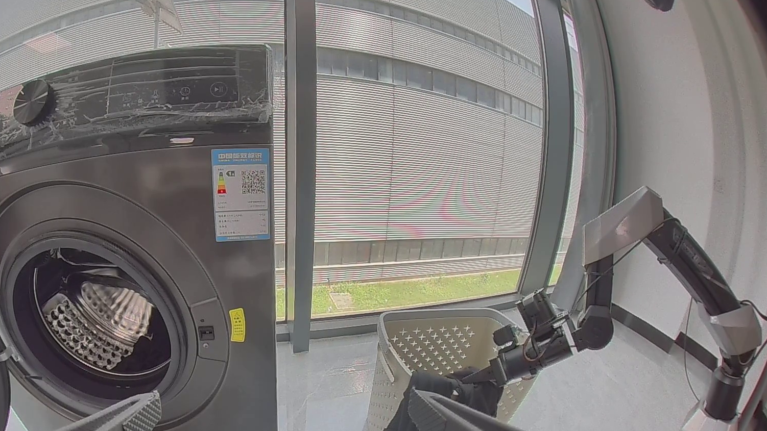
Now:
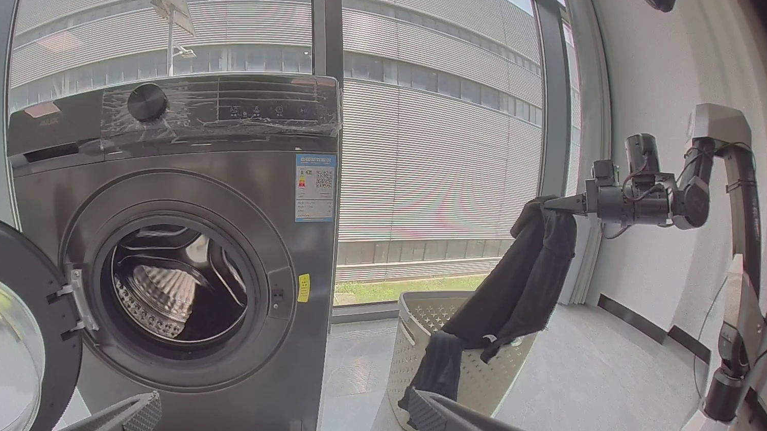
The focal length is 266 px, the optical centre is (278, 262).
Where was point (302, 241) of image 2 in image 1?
[230, 265]
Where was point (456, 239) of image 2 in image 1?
[451, 244]
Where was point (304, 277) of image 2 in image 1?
[236, 312]
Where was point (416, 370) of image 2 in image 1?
[397, 406]
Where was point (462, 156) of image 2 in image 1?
[457, 152]
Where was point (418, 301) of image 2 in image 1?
[398, 323]
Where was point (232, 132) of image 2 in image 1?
[126, 128]
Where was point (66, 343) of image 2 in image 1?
out of view
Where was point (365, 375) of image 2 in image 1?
[344, 401]
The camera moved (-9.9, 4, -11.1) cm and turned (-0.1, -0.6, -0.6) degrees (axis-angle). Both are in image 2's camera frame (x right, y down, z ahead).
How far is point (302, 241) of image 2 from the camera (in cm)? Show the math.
In image 1: (230, 265)
Lens distortion: small
Corrected for the turn = (230, 265) rotated by (0.1, 0.6, 0.6) degrees = (233, 264)
Disparity in x = 233 − 302 = -69 px
Pixels from centre = 233 − 278 = -45 px
Depth = (focal length × move right − pixels from centre × move ahead) ÷ disparity = (266 × (-9.9) − (-45) × (-11.1)) ÷ (-69) = (-2633.4 − 499.5) ÷ (-69) = -3132.9 ÷ (-69) = 45.4 cm
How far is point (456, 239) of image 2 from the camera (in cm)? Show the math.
In image 1: (451, 244)
Lens distortion: too large to triangulate
Depth by eye ≈ 123.7 cm
